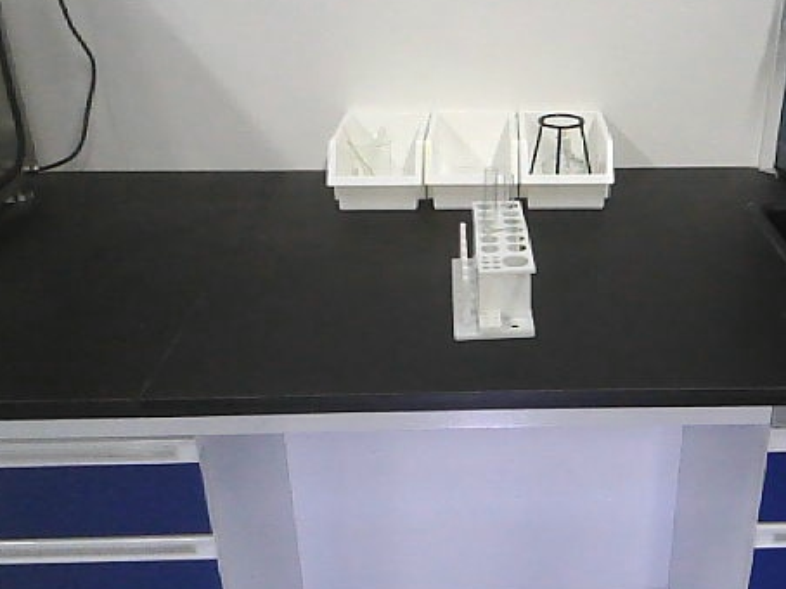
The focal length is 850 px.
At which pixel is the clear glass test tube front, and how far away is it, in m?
(490, 201), 1.172 m
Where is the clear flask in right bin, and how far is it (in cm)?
(572, 158), 152.7 cm
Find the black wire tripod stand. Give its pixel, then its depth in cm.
(542, 123), 154.8 cm
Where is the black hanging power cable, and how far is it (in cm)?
(96, 66), 153.5 cm
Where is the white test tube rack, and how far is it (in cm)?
(490, 295), 106.9 cm
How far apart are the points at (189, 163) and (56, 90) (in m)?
0.257
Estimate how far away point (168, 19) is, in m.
1.505
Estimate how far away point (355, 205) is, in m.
1.407
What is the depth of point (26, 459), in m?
1.004
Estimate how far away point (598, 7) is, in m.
1.492
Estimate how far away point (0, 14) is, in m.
1.434
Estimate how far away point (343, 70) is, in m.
1.536
